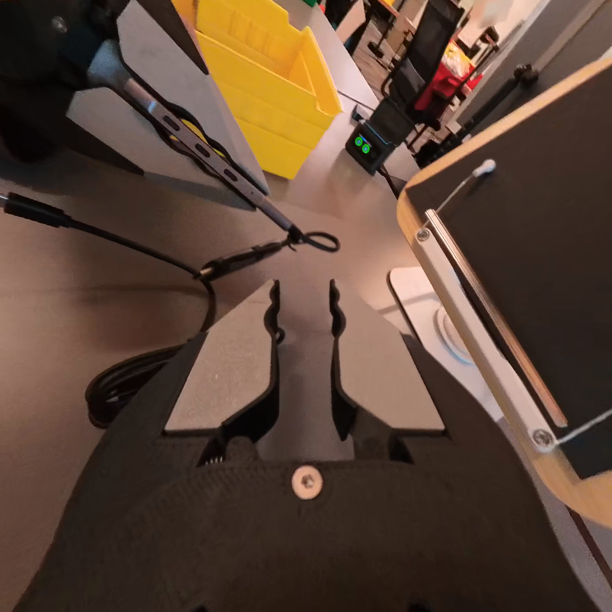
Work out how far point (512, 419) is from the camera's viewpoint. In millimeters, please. I'd say 213 mm.
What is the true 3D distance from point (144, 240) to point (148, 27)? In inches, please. Around 5.2 in.
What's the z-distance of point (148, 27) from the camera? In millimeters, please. The camera is 124 mm from point (148, 27).
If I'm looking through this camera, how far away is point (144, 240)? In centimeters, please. Somewhere near 21.3 cm.
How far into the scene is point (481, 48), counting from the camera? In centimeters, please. Its depth is about 391.1 cm.
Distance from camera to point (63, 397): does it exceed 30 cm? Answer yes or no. No.
